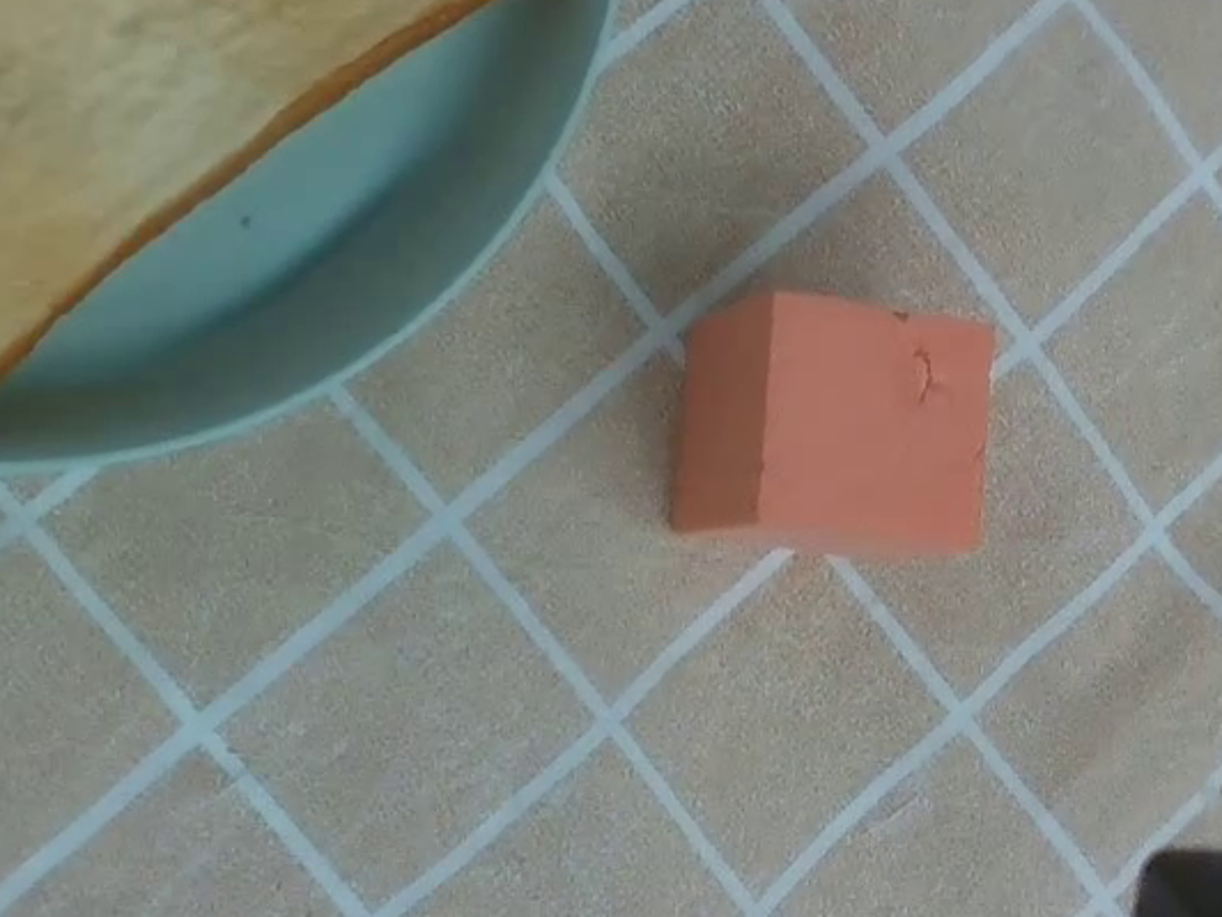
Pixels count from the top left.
How wide does the hand have to open to take the orange cube?

46 mm.

Estimate the camera's range to the orange cube.

300 mm.

